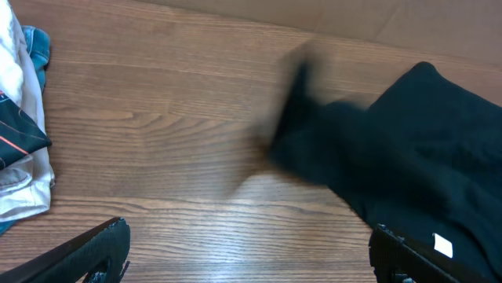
**What lateral correction lines the TCP up with the black cloth at (x=412, y=192)? Use centimeters.**
right 24.0 cm

**How far apart sideways are the gripper tips and the white garment at (x=27, y=178), and in what direction? Use centimeters.**
left 22.0 cm

**Would the gripper still be short of the black cloth at (x=412, y=192) after advancing 60 cm in the direction it points?**
no

